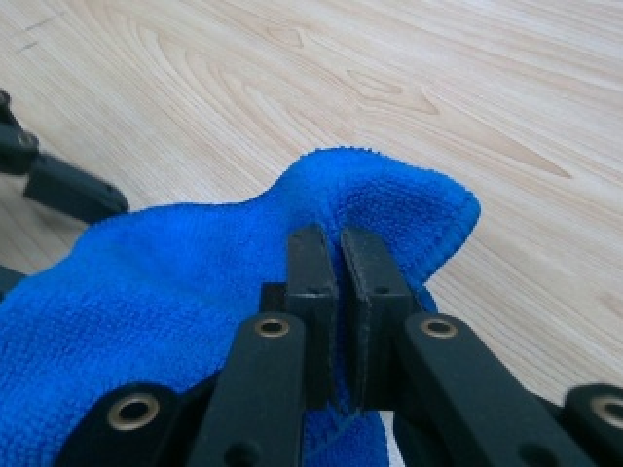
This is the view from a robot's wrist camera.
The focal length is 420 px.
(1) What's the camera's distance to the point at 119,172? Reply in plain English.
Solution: Somewhere near 21.4 cm.
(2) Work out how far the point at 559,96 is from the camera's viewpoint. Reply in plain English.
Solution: Looks like 23.8 cm.
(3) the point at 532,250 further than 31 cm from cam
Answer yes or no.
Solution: No
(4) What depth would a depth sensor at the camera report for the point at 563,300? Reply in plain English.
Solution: Around 17.2 cm.
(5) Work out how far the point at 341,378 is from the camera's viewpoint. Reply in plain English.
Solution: It's about 9.1 cm away.
